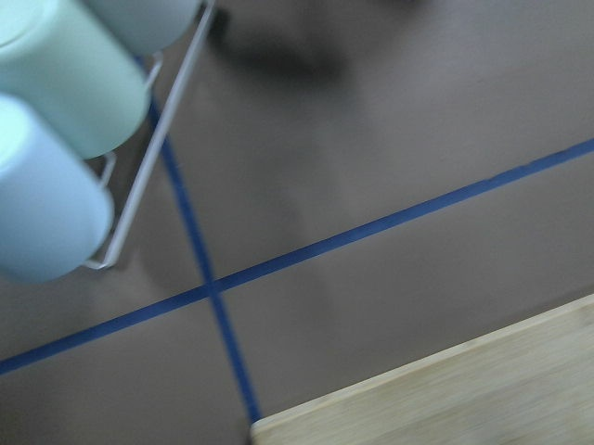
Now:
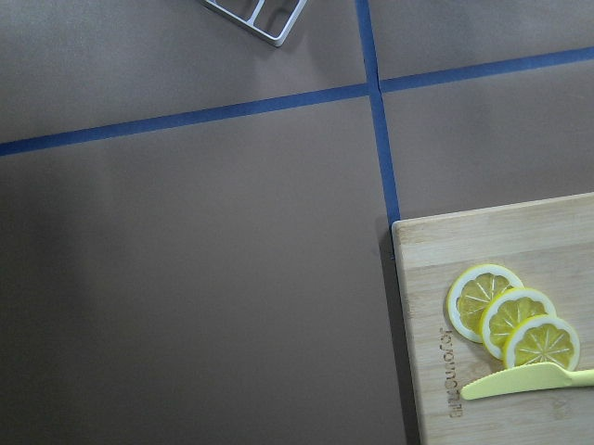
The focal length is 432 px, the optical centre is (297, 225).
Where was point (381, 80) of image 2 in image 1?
[218, 279]
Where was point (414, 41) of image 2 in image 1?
[242, 236]
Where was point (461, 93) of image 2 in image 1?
[297, 277]
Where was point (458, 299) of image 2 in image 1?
out of view
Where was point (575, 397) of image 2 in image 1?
out of view
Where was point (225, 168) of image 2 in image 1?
[75, 398]
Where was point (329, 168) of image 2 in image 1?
[180, 378]
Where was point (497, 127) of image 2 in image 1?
[340, 303]
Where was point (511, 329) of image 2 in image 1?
out of view
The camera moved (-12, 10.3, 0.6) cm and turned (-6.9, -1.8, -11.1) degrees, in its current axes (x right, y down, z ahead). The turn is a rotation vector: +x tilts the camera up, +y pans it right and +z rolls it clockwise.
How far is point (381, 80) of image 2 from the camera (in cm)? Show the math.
Same point in image 1: (218, 279)
Lens distortion: small
Corrected for the turn = (218, 279) rotated by (6.9, 1.8, 11.1) degrees = (228, 212)
Shift in x = 228 - 381 = -153 px
Pixels from centre = 228 - 297 = -69 px
Depth = (focal length * move right - pixels from centre * move ahead) / shift = (432 * (-12) - (-69) * 0.6) / (-153) = (-5184 - (-41.4)) / (-153) = -5142.6 / (-153) = 33.6 cm
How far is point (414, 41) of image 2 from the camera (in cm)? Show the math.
Same point in image 1: (242, 236)
Lens distortion: small
Corrected for the turn = (242, 236) rotated by (6.9, 1.8, 11.1) degrees = (259, 175)
Shift in x = 259 - 414 = -155 px
Pixels from centre = 259 - 297 = -38 px
Depth = (focal length * move right - pixels from centre * move ahead) / shift = (432 * (-12) - (-38) * 0.6) / (-155) = (-5184 - (-22.8)) / (-155) = -5161.2 / (-155) = 33.3 cm
